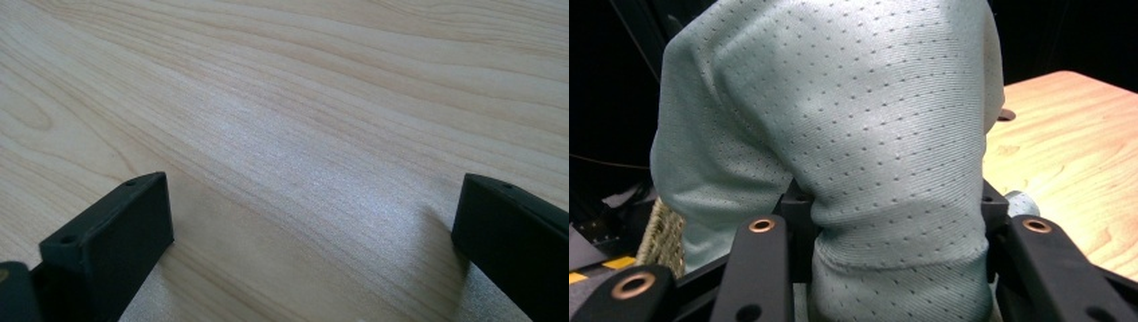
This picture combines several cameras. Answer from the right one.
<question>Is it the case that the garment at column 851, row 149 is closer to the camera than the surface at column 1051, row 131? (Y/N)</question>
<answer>Y.</answer>
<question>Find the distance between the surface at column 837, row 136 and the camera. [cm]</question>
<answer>7.0 cm.</answer>
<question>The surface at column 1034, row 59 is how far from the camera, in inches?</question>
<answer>51.7 in.</answer>
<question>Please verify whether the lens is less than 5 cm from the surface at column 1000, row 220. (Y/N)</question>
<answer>N.</answer>
